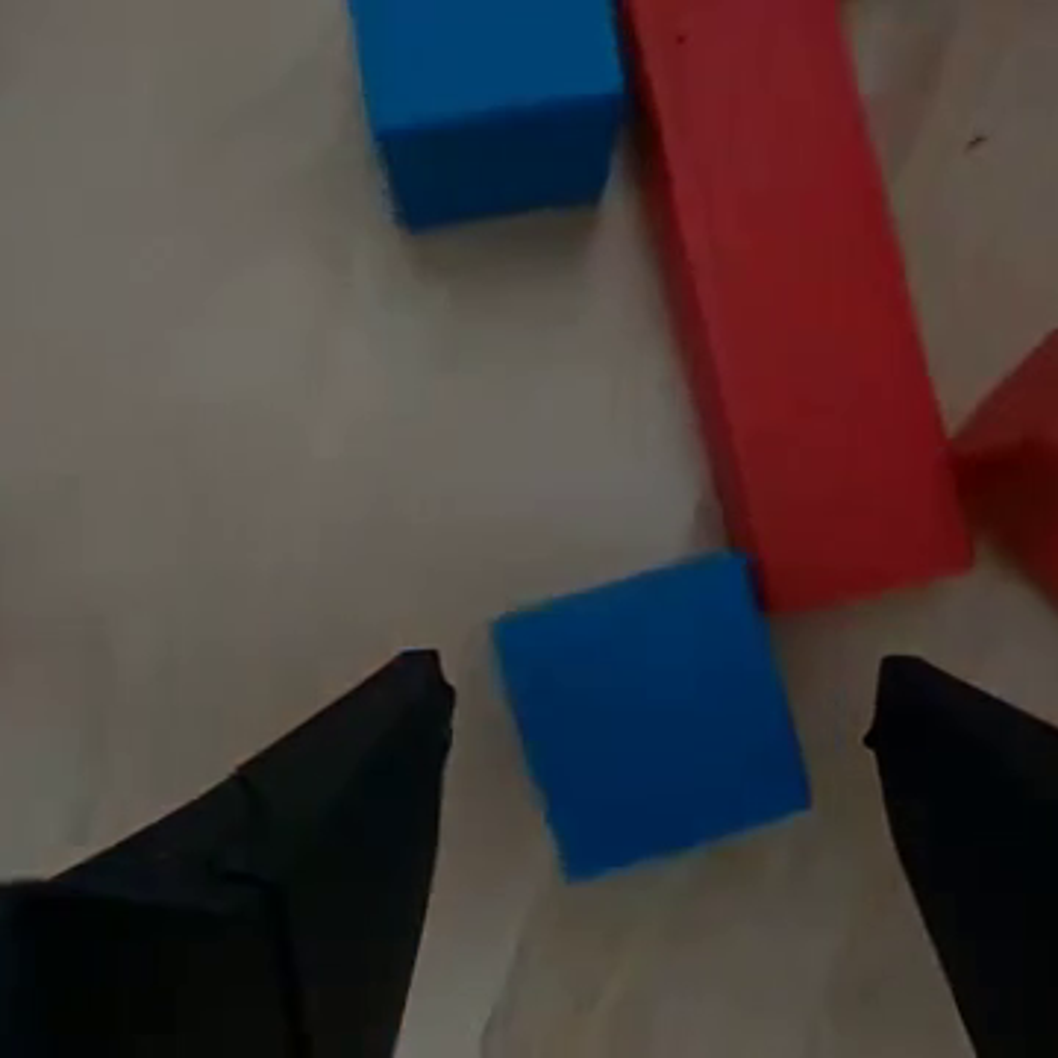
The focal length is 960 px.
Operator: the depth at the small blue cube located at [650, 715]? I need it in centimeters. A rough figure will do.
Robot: 11 centimeters
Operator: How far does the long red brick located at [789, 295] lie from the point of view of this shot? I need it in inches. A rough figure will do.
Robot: 5 inches
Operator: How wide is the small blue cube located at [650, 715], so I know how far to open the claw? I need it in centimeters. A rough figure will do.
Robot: 3 centimeters
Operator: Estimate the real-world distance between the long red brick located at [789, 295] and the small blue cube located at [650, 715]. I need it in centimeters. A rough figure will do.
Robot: 6 centimeters
